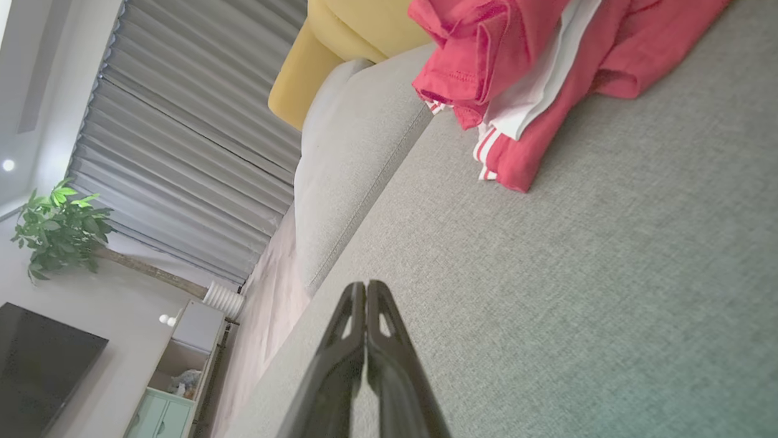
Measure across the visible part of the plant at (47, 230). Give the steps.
Physical span ≈ 79.8 cm
Edges: (12, 237), (110, 220)
Span in pixels = √((110 − 12)² + (237 − 220)²) = 99 px
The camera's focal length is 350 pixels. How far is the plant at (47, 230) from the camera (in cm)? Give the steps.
Depth = focal length × physical span / span in pixels = 350 × 79.8 / 99 = 282.1 cm
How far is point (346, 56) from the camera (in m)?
2.039
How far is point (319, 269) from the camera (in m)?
0.649
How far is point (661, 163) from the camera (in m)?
0.139
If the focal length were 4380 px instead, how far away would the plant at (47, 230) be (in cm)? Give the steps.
Depth = focal length × physical span / span in pixels = 4380 × 79.8 / 99 = 3530.5 cm
